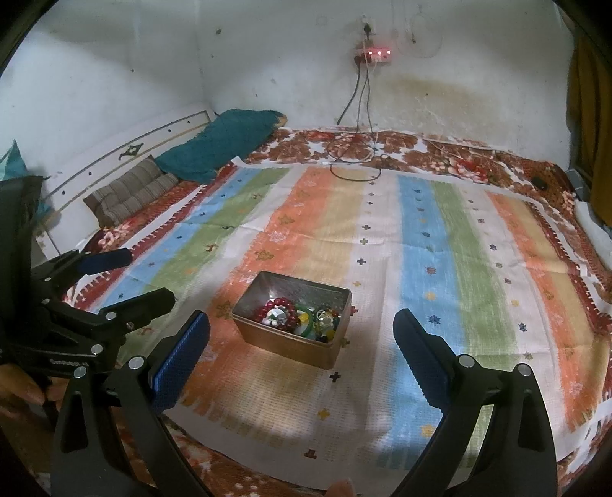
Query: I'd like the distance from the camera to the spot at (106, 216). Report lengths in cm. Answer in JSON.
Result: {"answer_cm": 60.8}
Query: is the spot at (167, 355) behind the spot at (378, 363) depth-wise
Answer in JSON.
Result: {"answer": false}
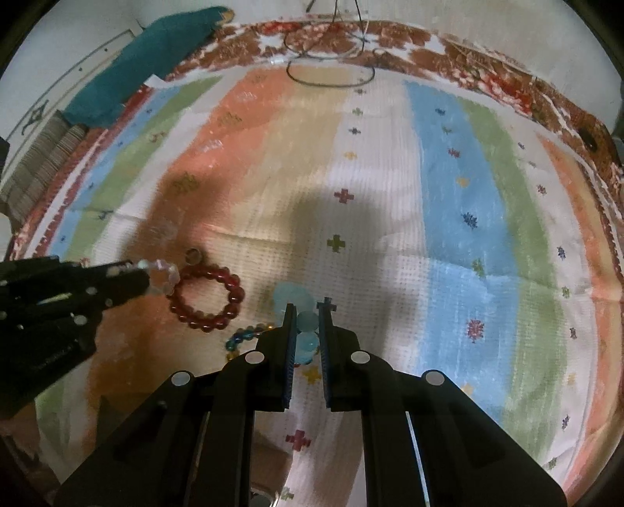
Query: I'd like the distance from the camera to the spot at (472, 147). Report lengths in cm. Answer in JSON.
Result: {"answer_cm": 26.8}
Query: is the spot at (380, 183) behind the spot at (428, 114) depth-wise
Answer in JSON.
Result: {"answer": false}
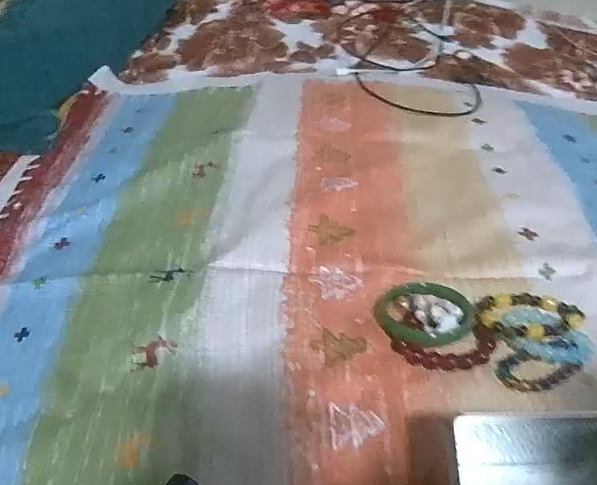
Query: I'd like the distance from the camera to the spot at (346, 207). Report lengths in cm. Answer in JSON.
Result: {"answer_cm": 46.7}
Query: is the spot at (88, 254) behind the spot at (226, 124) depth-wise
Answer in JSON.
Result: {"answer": false}
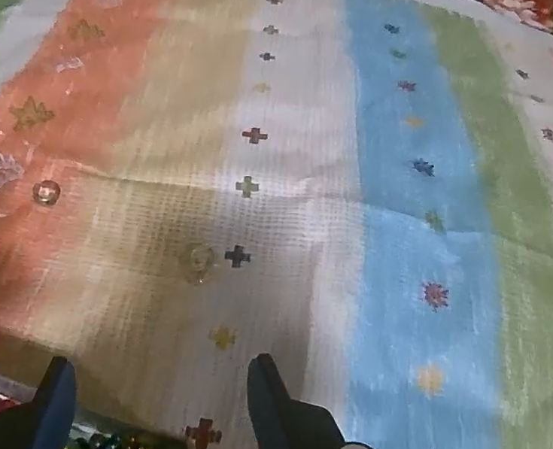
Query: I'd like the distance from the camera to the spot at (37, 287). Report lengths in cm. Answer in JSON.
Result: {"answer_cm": 25.8}
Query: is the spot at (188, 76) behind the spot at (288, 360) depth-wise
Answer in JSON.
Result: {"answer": true}
